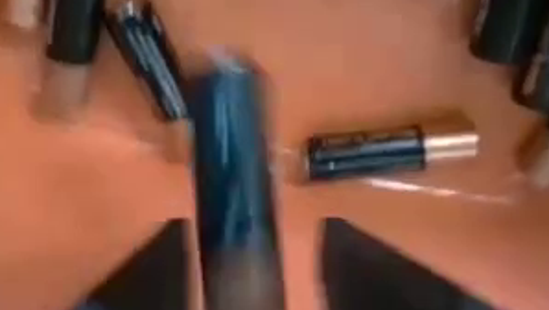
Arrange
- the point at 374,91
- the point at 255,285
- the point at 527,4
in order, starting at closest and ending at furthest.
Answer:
the point at 255,285 < the point at 527,4 < the point at 374,91

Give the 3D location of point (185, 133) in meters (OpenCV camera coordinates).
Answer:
(-0.025, -0.006, 0.164)

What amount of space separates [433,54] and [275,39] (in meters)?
0.044

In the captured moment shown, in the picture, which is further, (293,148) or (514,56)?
(293,148)

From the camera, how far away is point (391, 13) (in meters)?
0.160

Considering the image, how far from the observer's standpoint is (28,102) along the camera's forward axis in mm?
161

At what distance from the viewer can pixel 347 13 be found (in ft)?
0.523

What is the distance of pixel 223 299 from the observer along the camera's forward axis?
0.386 ft

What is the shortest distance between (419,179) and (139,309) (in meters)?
0.136

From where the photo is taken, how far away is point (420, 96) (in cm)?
17.6

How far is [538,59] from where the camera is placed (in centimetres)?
16.2

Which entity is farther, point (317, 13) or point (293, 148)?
point (293, 148)

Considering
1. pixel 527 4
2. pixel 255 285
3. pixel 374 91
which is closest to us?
pixel 255 285

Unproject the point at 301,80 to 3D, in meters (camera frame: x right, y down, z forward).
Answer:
(0.007, -0.021, 0.170)

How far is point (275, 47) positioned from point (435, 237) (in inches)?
2.86

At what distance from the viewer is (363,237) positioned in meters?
0.097

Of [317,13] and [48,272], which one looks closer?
[48,272]

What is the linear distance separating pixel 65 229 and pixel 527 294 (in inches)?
4.82

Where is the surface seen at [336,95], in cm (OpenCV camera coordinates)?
(1.7, -1.7, 17.4)

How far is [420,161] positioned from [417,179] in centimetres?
1.2

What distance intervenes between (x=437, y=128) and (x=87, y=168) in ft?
0.333

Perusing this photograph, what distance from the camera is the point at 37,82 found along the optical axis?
158 mm

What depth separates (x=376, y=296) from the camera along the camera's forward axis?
0.255 feet
